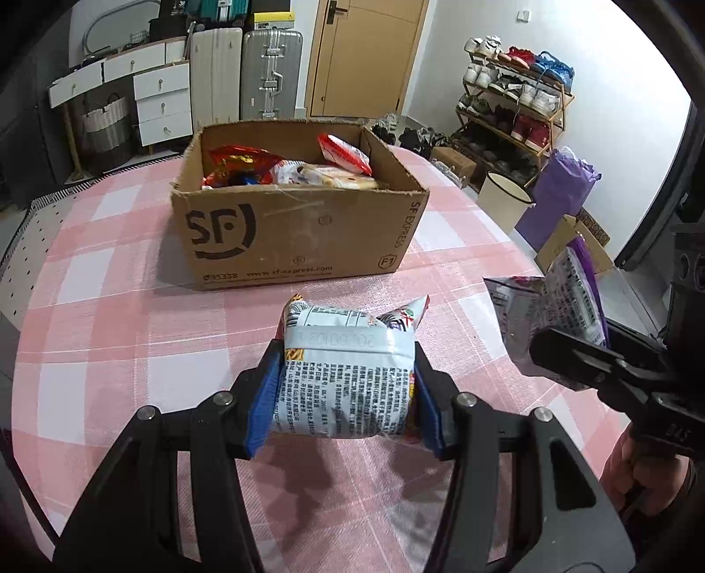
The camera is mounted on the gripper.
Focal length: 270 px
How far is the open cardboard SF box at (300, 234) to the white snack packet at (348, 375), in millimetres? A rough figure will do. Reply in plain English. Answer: The straight-line distance between the open cardboard SF box at (300, 234) and the white snack packet at (348, 375) is 133 millimetres.
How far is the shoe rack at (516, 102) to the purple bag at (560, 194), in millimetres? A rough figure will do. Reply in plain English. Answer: The straight-line distance between the shoe rack at (516, 102) and the purple bag at (560, 194) is 600 millimetres.
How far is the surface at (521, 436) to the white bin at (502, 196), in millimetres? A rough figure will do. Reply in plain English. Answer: The straight-line distance between the surface at (521, 436) and the white bin at (502, 196) is 1218 millimetres.
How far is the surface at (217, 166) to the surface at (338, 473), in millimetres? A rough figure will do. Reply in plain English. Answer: The straight-line distance between the surface at (217, 166) and the surface at (338, 473) is 268 millimetres.
